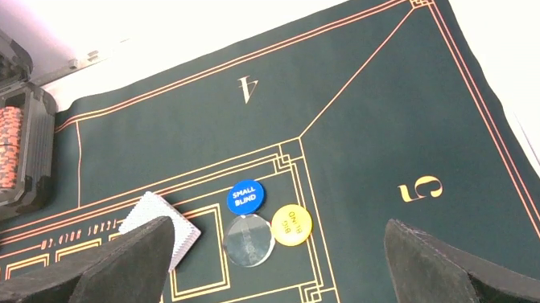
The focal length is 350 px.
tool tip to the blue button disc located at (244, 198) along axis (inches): 7.2
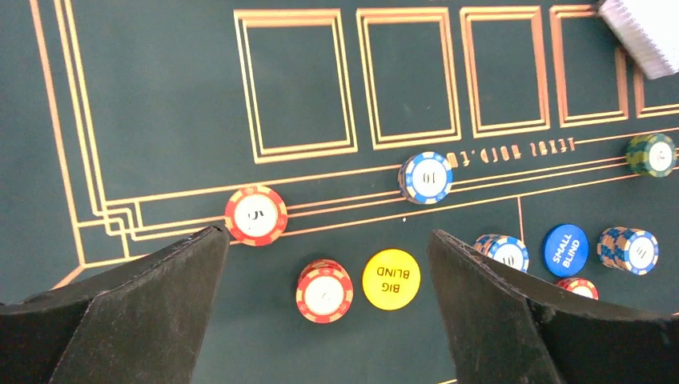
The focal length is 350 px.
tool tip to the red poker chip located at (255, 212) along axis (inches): 2.2
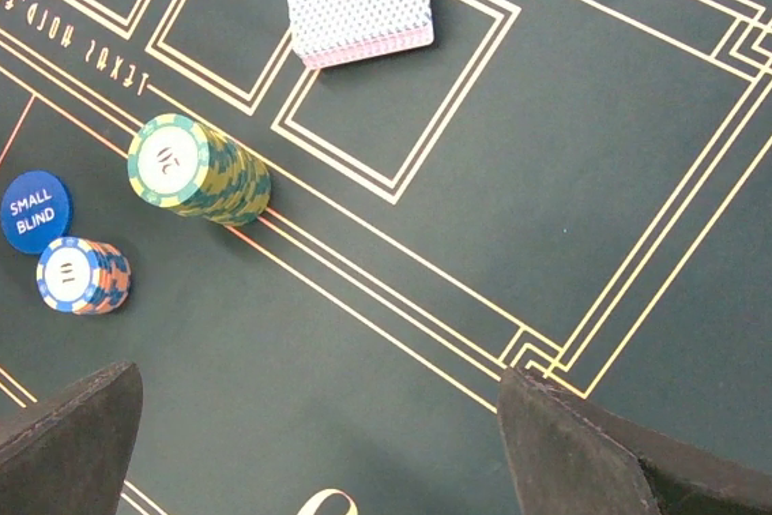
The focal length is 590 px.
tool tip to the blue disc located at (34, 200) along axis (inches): 7.4
